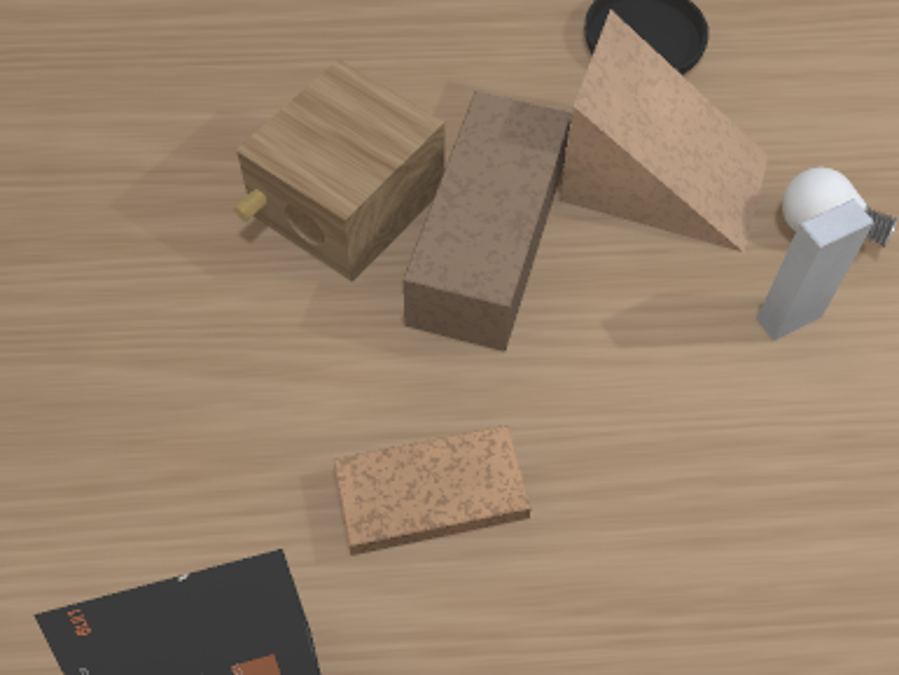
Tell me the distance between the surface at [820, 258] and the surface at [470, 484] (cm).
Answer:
18.4 cm.
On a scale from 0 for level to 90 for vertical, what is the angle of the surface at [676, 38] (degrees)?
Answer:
0°.
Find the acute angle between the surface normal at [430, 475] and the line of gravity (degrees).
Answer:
0°.
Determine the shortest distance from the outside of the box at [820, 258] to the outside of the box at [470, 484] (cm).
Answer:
14.2 cm.
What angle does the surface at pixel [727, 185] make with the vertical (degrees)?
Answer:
54°.
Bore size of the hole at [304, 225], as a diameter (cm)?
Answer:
2.6 cm.
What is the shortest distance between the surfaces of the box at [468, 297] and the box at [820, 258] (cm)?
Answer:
11.5 cm.
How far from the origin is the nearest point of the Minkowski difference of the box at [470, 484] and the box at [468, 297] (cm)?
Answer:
4.5 cm.
